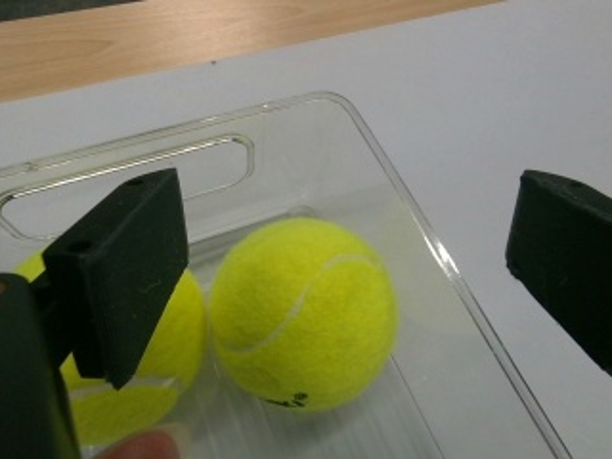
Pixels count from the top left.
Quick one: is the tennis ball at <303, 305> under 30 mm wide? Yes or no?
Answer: no
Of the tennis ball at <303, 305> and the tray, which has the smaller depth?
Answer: the tennis ball
